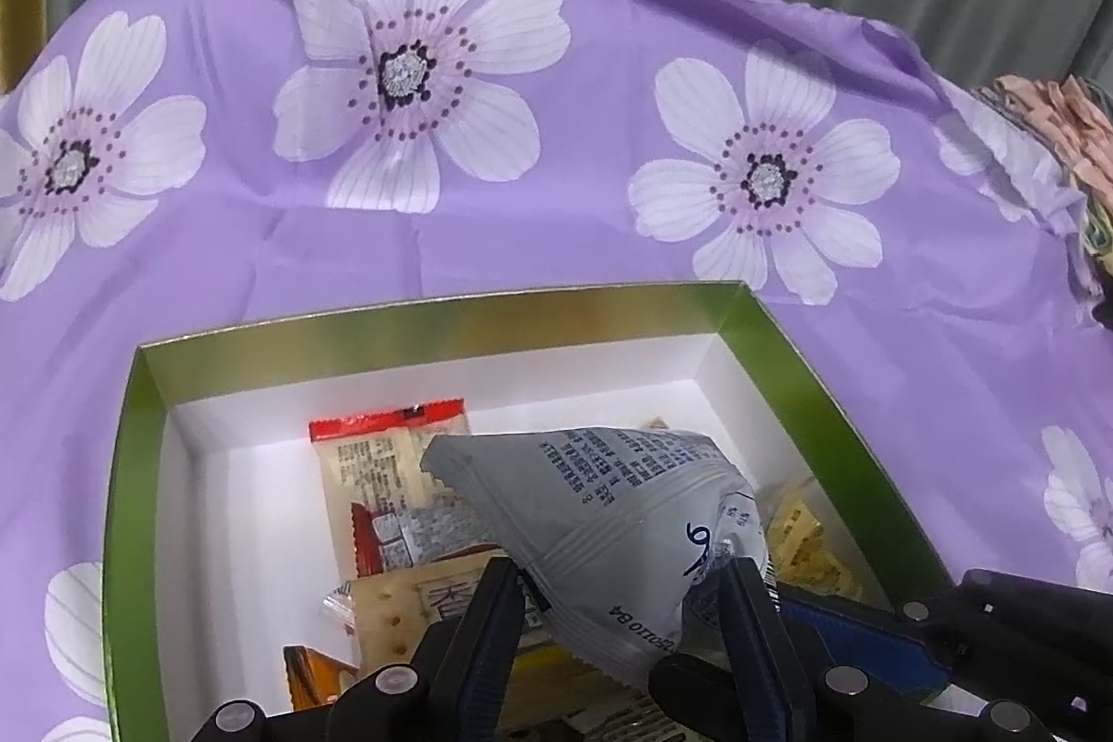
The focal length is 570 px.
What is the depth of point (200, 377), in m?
0.170
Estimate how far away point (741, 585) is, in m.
0.102
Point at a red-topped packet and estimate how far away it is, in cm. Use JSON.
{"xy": [392, 517], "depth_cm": 19.1}
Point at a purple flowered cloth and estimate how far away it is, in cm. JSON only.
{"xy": [249, 131], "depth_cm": 30.7}
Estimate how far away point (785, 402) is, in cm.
25.2
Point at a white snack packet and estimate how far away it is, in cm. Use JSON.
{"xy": [612, 521], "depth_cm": 10.4}
